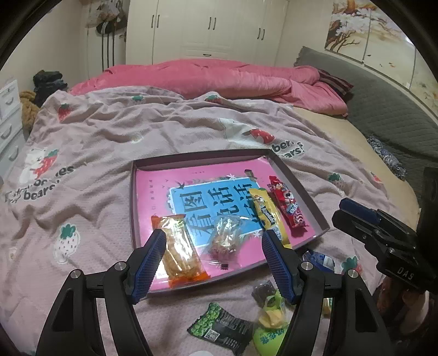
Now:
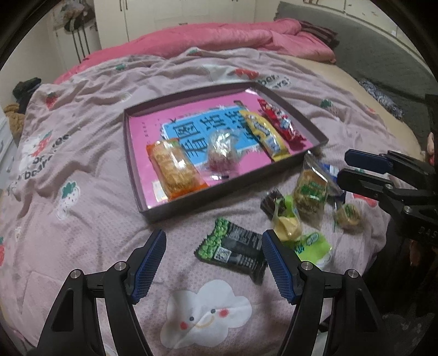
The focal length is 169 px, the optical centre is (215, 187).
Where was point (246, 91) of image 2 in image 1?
[259, 159]
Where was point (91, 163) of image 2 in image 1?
[93, 213]
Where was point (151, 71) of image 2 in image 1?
[167, 112]
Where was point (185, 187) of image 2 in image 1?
[186, 275]
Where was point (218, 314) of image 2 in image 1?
out of view
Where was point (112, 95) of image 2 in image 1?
[123, 133]
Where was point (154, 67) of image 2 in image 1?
[171, 107]
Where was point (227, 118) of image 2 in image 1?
[235, 192]
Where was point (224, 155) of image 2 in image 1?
[228, 248]
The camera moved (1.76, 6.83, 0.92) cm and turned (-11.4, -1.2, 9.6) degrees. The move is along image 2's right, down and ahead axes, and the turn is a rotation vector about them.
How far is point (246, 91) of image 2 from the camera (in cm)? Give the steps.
Same point in image 1: (259, 159)
Lens distortion: too large to triangulate
Estimated depth ≈ 34.0 cm
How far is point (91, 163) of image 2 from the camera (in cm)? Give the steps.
Same point in image 1: (93, 213)
Lens distortion: too large to triangulate
Estimated depth ≈ 22.2 cm
